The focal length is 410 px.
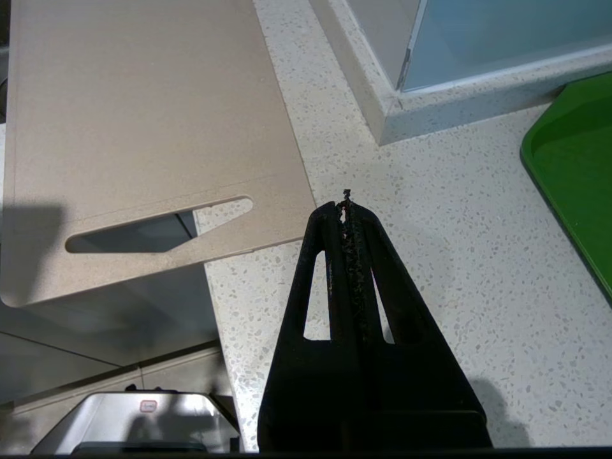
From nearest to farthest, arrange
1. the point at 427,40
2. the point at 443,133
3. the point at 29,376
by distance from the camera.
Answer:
1. the point at 427,40
2. the point at 443,133
3. the point at 29,376

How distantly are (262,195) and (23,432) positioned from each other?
3.584 ft

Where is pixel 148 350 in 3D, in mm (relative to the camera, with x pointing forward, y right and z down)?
(905, -349, 269)

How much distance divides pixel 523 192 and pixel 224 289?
0.828ft

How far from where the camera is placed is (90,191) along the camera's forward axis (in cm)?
32.2

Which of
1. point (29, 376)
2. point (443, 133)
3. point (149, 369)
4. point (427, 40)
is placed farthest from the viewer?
point (149, 369)

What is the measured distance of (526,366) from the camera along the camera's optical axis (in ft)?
0.91

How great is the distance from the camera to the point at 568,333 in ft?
0.94

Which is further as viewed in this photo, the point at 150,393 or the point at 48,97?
the point at 150,393

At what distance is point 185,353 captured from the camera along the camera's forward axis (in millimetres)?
1091

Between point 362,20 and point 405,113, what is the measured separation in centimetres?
9.2

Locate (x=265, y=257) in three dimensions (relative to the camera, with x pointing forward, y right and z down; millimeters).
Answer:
(313, -31, 21)

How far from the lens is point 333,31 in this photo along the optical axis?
38.5 centimetres

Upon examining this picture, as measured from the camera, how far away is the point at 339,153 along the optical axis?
1.162 ft

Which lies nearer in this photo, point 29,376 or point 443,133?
point 443,133

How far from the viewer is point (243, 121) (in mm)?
349

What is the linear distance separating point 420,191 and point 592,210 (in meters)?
0.14

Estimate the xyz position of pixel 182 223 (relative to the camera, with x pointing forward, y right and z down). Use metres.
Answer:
(0.326, -0.099, -0.005)

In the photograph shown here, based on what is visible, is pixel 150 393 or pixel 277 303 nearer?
pixel 277 303

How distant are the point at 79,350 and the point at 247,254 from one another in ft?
2.02

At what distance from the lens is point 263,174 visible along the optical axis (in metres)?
0.33

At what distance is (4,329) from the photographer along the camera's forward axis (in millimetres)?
567

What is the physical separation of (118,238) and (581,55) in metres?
0.41
